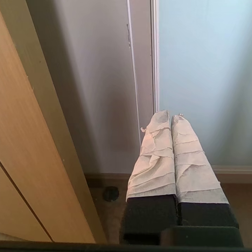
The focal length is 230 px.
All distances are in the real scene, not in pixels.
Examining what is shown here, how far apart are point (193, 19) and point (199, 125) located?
1.084 ft

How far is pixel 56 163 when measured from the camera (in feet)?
1.338

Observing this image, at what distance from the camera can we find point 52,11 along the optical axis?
530mm

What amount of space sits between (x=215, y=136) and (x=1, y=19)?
67.9cm

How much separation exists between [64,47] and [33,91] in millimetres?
312

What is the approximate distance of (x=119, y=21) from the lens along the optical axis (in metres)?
0.525

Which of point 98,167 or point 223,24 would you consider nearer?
point 223,24

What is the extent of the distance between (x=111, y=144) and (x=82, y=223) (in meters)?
0.296

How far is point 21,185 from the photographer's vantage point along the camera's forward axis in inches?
20.51

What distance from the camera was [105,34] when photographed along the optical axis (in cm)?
54.8

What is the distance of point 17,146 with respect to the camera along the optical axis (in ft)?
1.369

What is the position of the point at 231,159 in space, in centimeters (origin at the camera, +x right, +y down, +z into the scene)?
(39.7, 12.6, 81.9)

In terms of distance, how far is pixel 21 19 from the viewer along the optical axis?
0.905ft

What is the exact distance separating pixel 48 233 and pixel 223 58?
2.313ft

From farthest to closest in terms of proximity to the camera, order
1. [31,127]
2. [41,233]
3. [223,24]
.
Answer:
1. [41,233]
2. [223,24]
3. [31,127]

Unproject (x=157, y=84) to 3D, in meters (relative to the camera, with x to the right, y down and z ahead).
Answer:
(0.093, -0.118, 0.645)

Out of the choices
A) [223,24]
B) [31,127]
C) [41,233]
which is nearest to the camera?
[31,127]

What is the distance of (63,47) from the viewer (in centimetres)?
58.2

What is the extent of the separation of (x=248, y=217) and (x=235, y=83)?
1.588 ft

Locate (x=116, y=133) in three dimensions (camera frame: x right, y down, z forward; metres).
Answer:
(-0.028, 0.025, 0.762)

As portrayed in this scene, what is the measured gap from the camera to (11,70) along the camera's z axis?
0.298 m

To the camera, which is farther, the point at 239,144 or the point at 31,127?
the point at 239,144
